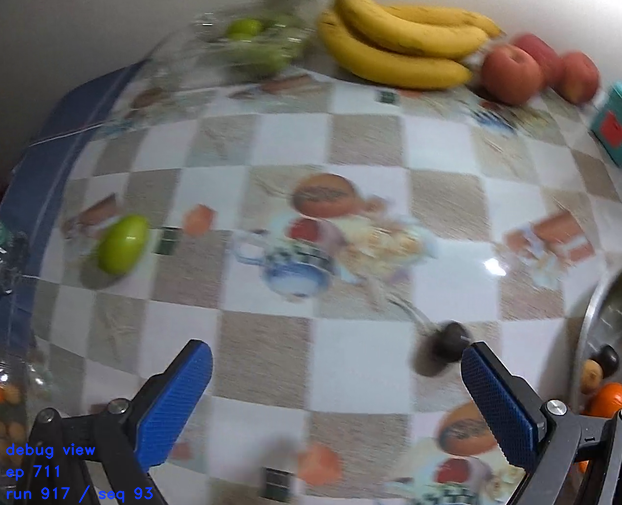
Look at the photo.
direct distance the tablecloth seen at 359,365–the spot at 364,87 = 263mm
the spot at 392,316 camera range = 192mm
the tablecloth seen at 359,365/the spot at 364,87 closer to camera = The tablecloth seen at 359,365
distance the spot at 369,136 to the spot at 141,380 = 277mm
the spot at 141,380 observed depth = 190mm
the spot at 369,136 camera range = 248mm
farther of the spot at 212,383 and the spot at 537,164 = The spot at 537,164
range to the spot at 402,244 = 210mm
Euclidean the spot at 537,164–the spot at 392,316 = 211mm
